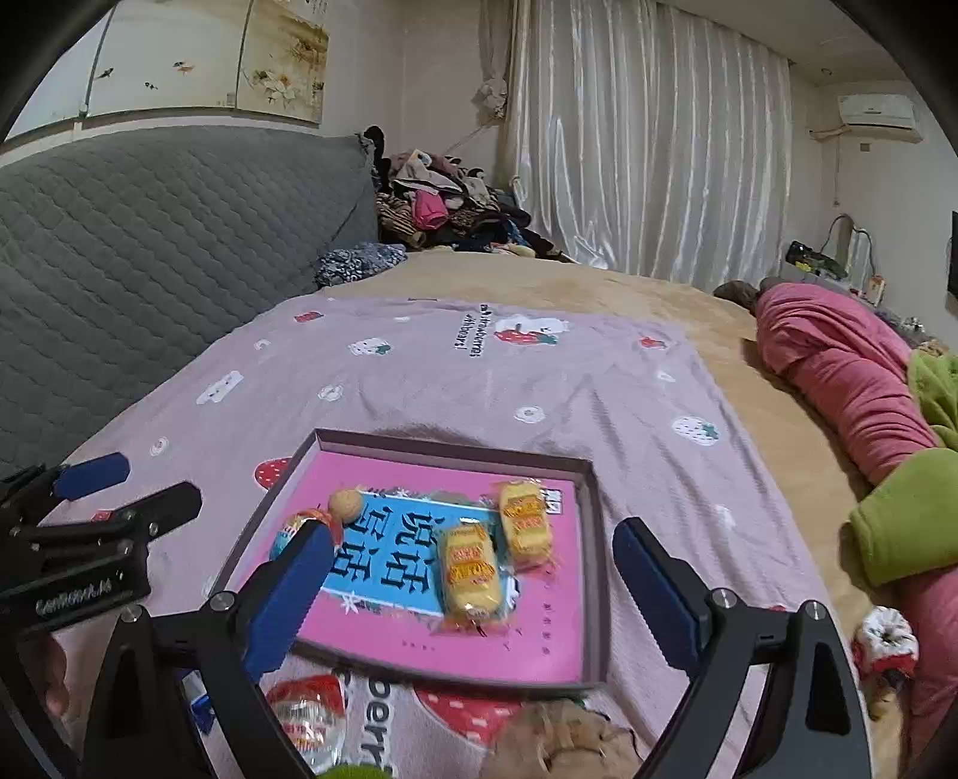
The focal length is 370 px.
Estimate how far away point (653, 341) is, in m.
0.690
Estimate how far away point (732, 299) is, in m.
1.267
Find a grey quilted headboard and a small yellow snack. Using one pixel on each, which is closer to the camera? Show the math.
Grey quilted headboard: at (191, 241), depth: about 57.8 cm
Small yellow snack: at (527, 528), depth: about 29.5 cm
Comparison: 29.5 < 57.8
Answer: small yellow snack
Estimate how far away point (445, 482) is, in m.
0.369
